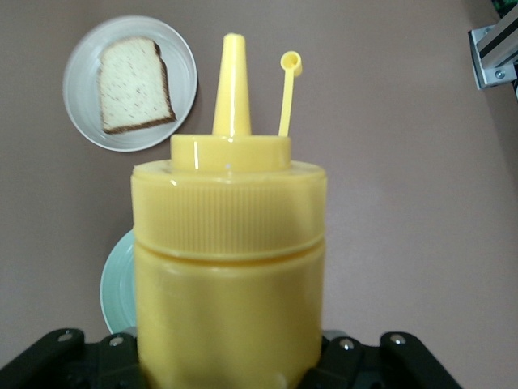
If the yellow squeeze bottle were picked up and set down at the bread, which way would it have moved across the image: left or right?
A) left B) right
A
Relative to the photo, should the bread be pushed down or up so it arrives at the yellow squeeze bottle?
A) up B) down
B
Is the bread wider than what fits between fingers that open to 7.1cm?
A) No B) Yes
B
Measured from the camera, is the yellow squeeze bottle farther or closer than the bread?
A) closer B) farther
A
